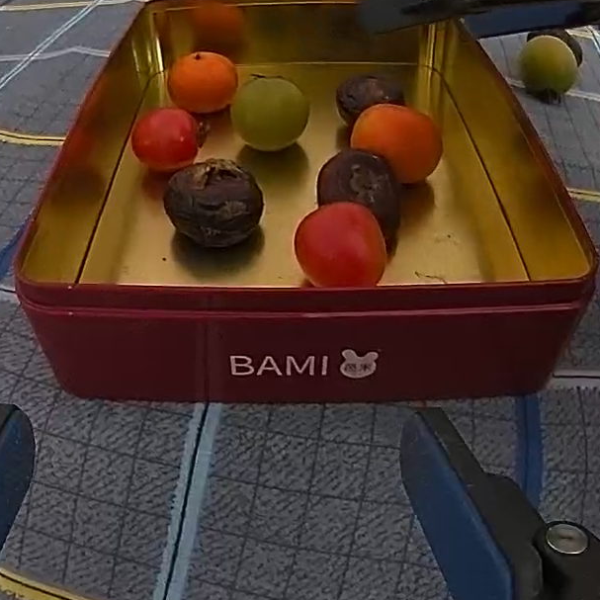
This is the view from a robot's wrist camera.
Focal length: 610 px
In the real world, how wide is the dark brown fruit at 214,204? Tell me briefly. Width-wise, the dark brown fruit at 214,204 comes in at 0.036m.
